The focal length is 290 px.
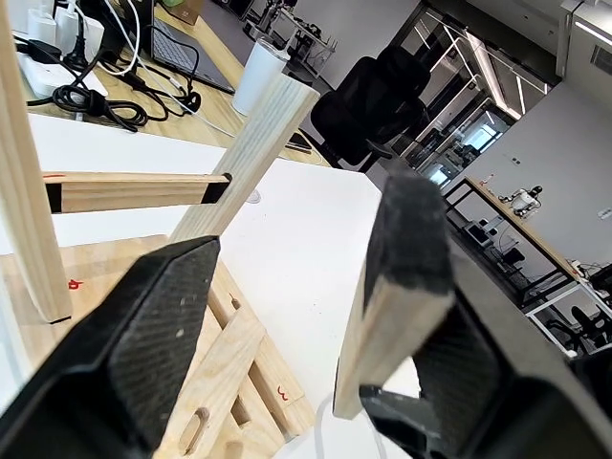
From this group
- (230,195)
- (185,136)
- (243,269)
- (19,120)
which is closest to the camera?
(19,120)

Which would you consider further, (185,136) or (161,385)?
(185,136)

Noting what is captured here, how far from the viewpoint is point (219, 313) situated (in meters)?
0.303

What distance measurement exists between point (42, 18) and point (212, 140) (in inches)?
11.98

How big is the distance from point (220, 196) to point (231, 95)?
763 millimetres

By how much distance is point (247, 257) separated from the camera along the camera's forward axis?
0.416m

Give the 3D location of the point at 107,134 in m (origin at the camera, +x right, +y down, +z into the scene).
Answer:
(-0.285, -0.149, 0.424)

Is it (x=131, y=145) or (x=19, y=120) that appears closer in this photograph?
(x=19, y=120)

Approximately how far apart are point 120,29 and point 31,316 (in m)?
0.583

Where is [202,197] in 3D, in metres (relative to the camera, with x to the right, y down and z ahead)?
(-0.080, -0.031, 0.229)

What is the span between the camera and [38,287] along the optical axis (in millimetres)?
177

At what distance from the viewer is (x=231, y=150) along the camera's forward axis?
0.770ft

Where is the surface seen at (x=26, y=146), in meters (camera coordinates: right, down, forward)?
(-0.119, -0.038, 0.123)

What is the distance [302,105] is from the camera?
205 mm

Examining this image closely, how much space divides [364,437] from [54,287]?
0.330 m

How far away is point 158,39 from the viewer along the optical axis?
2.573ft

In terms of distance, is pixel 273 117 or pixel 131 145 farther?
pixel 131 145

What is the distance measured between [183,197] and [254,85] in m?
0.630

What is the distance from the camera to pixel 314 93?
20.1 centimetres

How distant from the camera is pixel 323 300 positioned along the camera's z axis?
44.9cm

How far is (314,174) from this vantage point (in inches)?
31.37

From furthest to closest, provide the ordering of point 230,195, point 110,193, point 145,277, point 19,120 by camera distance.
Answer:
point 230,195, point 110,193, point 19,120, point 145,277

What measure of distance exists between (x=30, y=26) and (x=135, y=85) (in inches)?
7.17
